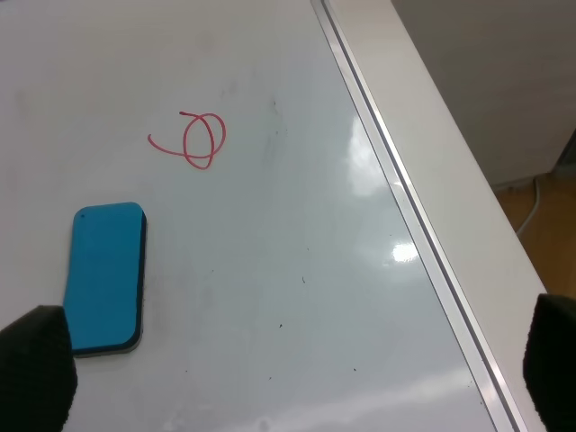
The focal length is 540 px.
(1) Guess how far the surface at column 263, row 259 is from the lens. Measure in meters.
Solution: 0.407
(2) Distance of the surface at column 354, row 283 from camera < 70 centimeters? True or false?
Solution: true
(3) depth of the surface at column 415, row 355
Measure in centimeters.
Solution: 36.3
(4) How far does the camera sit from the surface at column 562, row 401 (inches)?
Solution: 3.9
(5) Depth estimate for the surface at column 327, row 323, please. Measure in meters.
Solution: 0.376
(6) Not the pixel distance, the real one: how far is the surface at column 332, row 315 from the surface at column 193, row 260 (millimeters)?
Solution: 112
